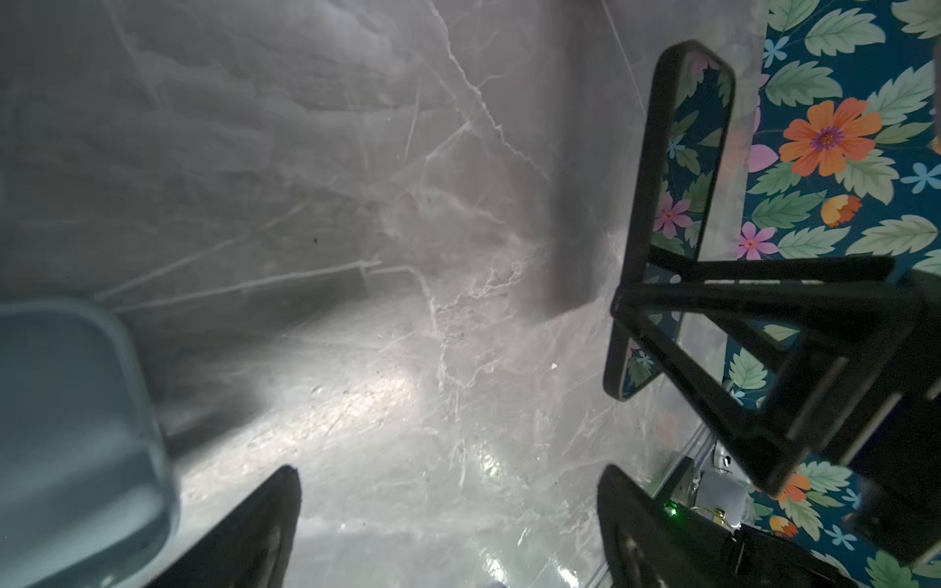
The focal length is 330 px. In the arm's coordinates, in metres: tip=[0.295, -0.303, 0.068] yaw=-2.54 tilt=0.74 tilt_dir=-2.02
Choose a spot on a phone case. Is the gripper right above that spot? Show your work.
Phone case: at (644, 221)
Spot straight below the gripper: (364, 413)
Error right in the image ≈ 0.120 m
Error up in the image ≈ 0.078 m
Image right, in the arm's axes = (cos(yaw), sin(yaw)) = (cos(-2.54), sin(-2.54)) = (-0.824, -0.566)
Image up, in the arm's axes = (-sin(yaw), cos(yaw)) = (0.566, -0.824)
Move = error right * image right + error up * image up = 0.120 * (-0.824, -0.566) + 0.078 * (0.566, -0.824) = (-0.055, -0.132) m
Target = tip + move = (0.295, -0.303) + (-0.055, -0.132) = (0.240, -0.435) m
Distance to move = sqrt((-0.055)^2 + (-0.132)^2) = 0.143 m
Lined up (within 0.02 m)? 0.143 >= 0.02, so no
